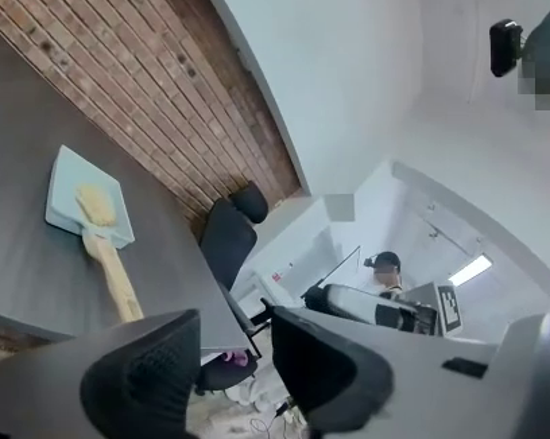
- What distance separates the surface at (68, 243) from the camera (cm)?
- about 19.2 cm
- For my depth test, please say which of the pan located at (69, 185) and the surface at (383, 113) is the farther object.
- the surface at (383, 113)
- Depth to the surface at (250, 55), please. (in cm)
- about 69.9 cm
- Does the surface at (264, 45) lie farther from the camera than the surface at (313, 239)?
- no
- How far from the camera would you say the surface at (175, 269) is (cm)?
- about 44.8 cm
